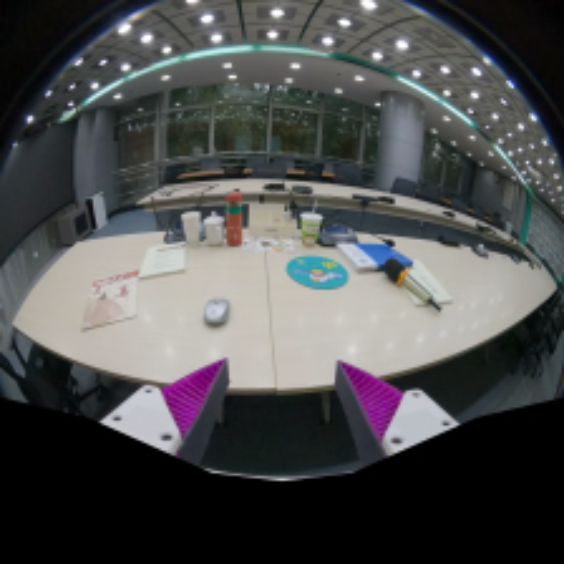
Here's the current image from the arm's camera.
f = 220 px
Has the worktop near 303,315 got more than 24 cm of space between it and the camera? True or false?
true
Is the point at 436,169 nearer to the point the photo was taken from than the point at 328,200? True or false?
false
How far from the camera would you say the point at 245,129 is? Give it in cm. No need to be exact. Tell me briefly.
It's 435 cm away.
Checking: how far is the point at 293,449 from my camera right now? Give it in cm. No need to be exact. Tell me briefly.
I'd estimate 84 cm.
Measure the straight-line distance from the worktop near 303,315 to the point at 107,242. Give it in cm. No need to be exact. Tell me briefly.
I get 113 cm.
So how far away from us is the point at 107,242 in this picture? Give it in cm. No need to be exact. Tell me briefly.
The depth is 92 cm.
